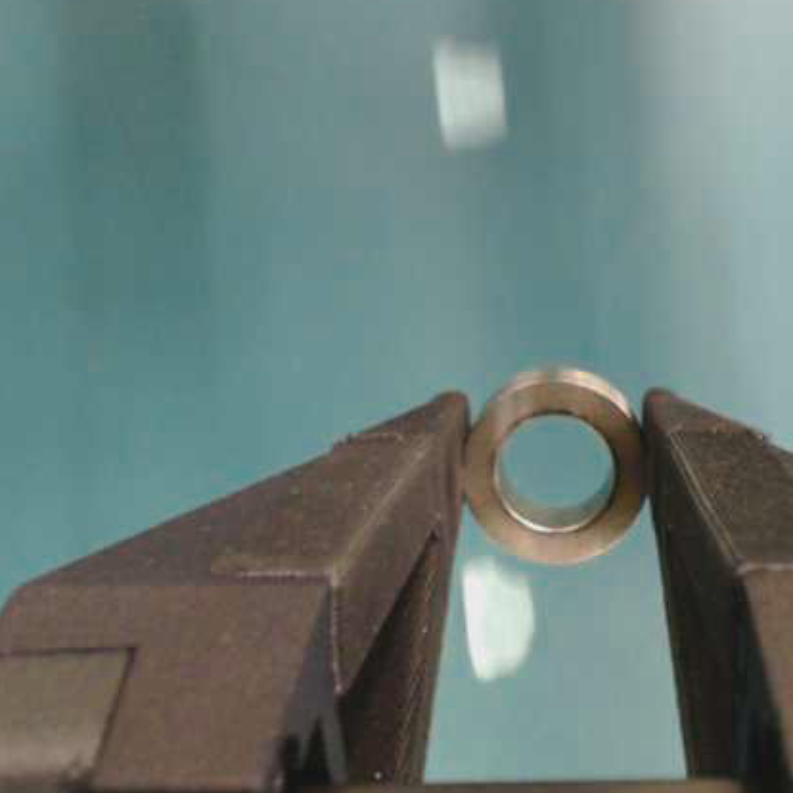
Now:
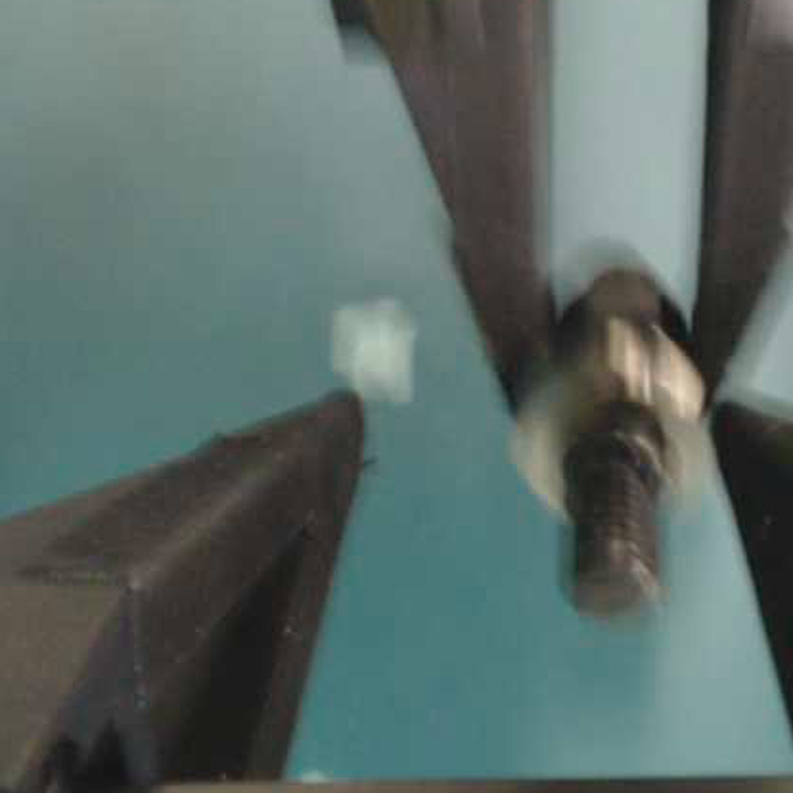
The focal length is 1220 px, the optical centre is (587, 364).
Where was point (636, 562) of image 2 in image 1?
moved
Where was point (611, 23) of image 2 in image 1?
out of view
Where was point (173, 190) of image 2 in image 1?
out of view
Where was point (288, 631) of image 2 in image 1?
on the gripper
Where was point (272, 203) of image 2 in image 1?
out of view
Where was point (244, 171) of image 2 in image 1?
out of view
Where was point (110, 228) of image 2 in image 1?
out of view
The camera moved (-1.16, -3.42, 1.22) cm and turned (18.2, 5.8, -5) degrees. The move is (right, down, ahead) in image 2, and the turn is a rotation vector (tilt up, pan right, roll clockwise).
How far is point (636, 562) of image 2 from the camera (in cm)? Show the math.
In image 1: it moved, so can't triangulate
Depth ≈ 12.3 cm
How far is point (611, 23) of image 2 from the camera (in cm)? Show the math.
In image 1: out of view, so can't triangulate
Depth ≈ 26.8 cm
